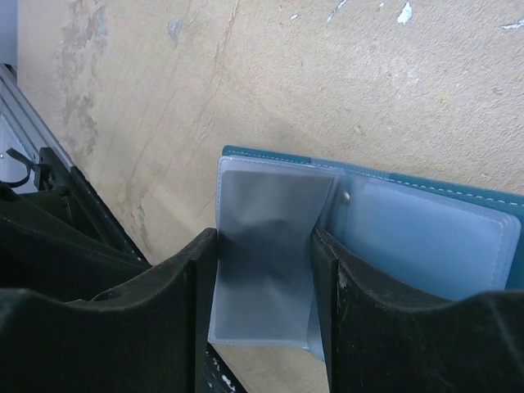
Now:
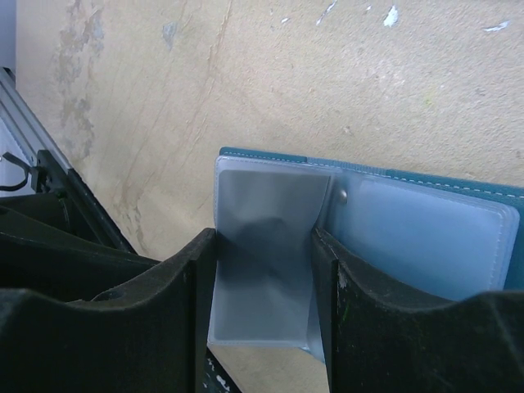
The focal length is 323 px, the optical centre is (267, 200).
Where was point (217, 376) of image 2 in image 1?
[222, 375]
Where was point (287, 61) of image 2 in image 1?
[297, 59]
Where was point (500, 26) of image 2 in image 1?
[520, 23]
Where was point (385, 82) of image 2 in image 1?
[398, 80]
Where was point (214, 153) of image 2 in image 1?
[219, 152]
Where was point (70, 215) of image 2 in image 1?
[73, 213]
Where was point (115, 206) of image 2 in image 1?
[119, 205]
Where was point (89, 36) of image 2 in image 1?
[92, 32]
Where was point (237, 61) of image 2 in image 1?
[244, 59]
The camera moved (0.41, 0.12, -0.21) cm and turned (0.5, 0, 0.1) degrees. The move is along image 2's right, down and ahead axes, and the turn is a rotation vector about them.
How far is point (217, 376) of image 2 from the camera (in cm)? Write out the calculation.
Match in image 1: (222, 375)
Lens distortion: small
Corrected for the turn = (222, 375) rotated by (-0.5, 0, -0.1) degrees = (222, 379)
Parallax in x = 222 - 217 = 5 px, too small to triangulate
Depth ~ 22.8 cm
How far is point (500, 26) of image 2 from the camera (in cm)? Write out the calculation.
Match in image 1: (520, 23)
Lens distortion: small
Corrected for the turn = (520, 23) rotated by (-0.5, 0, -0.1) degrees = (518, 26)
Parallax in x = 518 - 500 = 18 px
Pixels from centre = 518 - 267 = 251 px
Depth = (focal length * move right - pixels from centre * move ahead) / parallax = (323 * 0.41 - 251 * (-0.21)) / 18 = (132.43 - (-52.71)) / 18 = 185.14 / 18 = 10.3 cm
